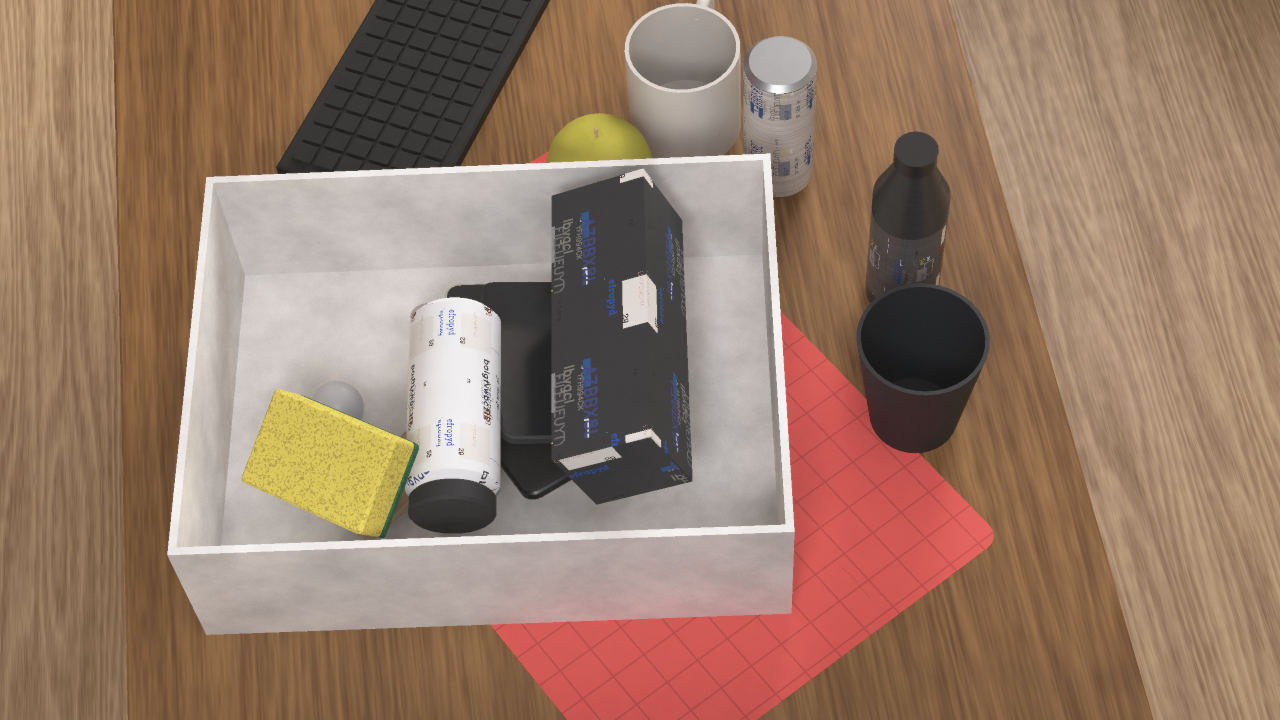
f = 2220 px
> How far off is pixel x=787, y=190 from the box seen at x=619, y=339? I need it in meters. Return JSON.
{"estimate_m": 0.28}
> How far would I have to move to get from pixel x=951, y=325 to the jar seen at x=454, y=415 in a straight line? I need it in meters. Return JSON.
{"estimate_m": 0.35}
> How far from the camera would you say the bottle seen at x=908, y=218 is? I need it in meters. Return JSON.
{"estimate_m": 1.53}
> Does the camera see the can seen at x=781, y=110 at a greater distance than pixel x=1046, y=311? Return JSON.
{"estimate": false}
> What is the true 3D distance from the can seen at x=781, y=110 to the bottle seen at x=908, y=218? I need it in meters. Return JSON.
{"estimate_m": 0.14}
> whats closer to the camera the jar seen at x=454, y=415 or pixel x=1009, y=58
Return JSON.
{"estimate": "jar seen at x=454, y=415"}
> From the viewpoint of this shot, is the box seen at x=619, y=339 under 0.7 m away? Return JSON.
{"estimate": false}
> depth of pixel x=951, y=325
I need it in meters. Return JSON.
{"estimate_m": 1.54}
